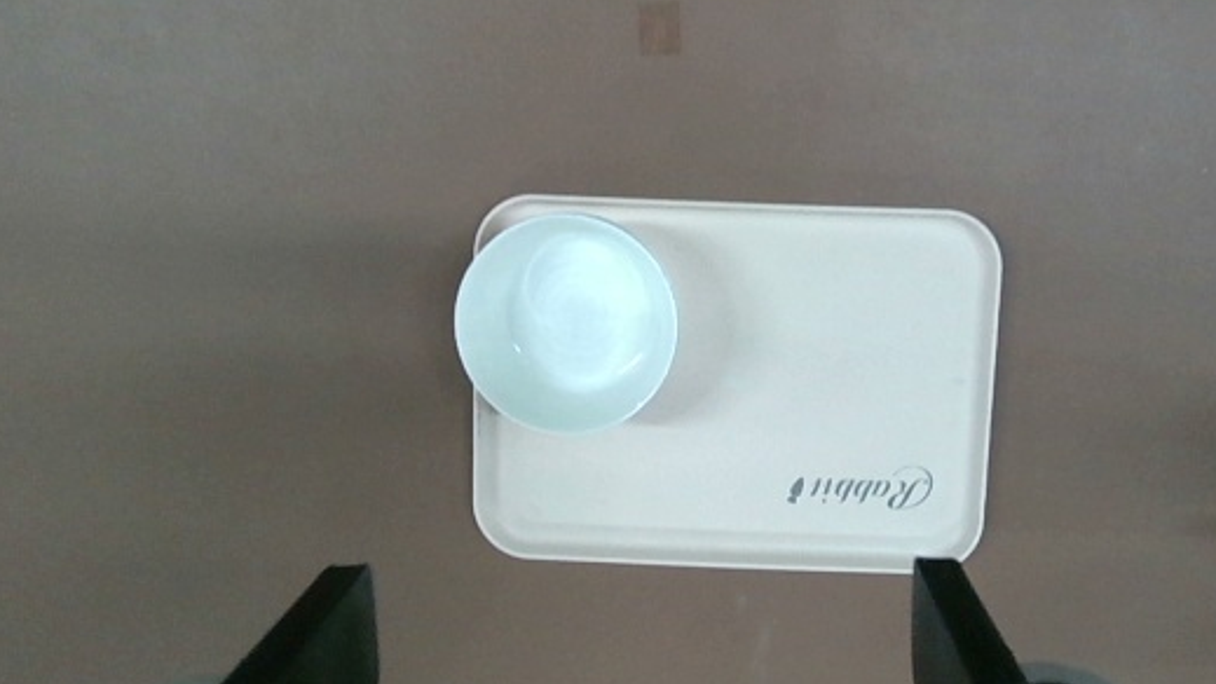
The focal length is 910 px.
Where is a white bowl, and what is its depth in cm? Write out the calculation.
Pixel: (565, 312)
Edge pixels: (455, 323), (675, 323)
Size in pixels = 675 - 455 = 220 px
Physical size ≈ 11.8 cm
Depth = focal length * physical size / size in pixels = 910 * 11.8 / 220 = 48.8 cm
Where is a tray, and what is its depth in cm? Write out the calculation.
Pixel: (816, 429)
Edge pixels: (726, 564), (740, 204)
Size in pixels = sqrt((740 - 726)^2 + (564 - 204)^2) = 360 px
Physical size ≈ 22.0 cm
Depth = focal length * physical size / size in pixels = 910 * 22.0 / 360 = 55.6 cm
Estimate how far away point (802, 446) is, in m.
0.546
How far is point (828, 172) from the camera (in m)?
0.530
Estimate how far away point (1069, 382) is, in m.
0.540
